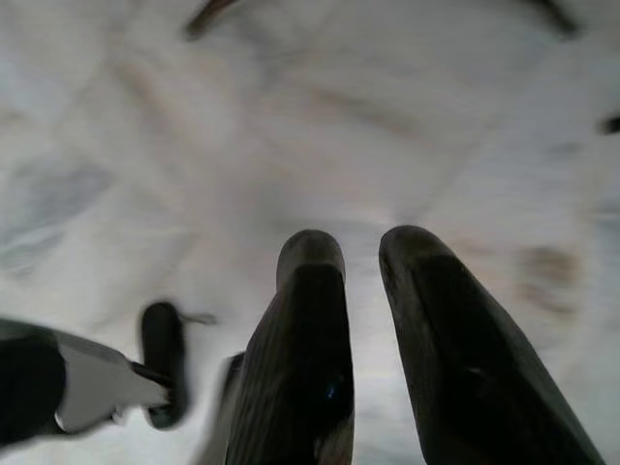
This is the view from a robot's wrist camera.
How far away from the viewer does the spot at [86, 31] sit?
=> Approx. 29.9 in
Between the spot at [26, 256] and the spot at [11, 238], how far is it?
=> Approx. 1.7 in
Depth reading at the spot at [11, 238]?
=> Approx. 25.8 in
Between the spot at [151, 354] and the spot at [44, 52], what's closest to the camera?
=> The spot at [151, 354]
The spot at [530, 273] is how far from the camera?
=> Approx. 22.8 in
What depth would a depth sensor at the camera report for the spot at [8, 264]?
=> Approx. 25.6 in
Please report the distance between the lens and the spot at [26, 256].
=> Approx. 25.5 in
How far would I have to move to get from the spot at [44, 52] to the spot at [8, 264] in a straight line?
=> Approx. 16.8 in
